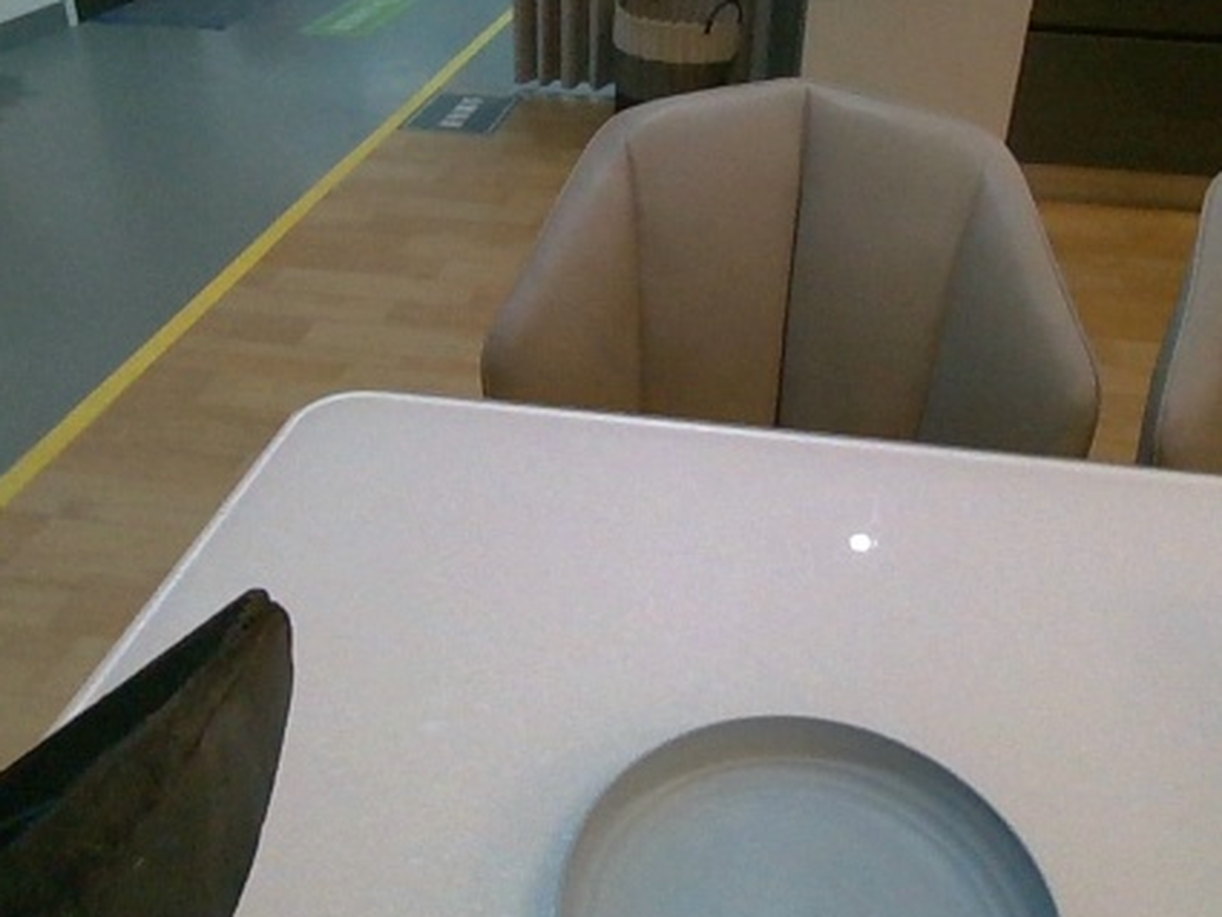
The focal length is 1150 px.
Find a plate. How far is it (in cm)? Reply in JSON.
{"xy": [812, 901], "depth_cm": 46.6}
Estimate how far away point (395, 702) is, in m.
0.581
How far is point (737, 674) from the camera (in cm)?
60.1
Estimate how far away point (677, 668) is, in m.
0.603
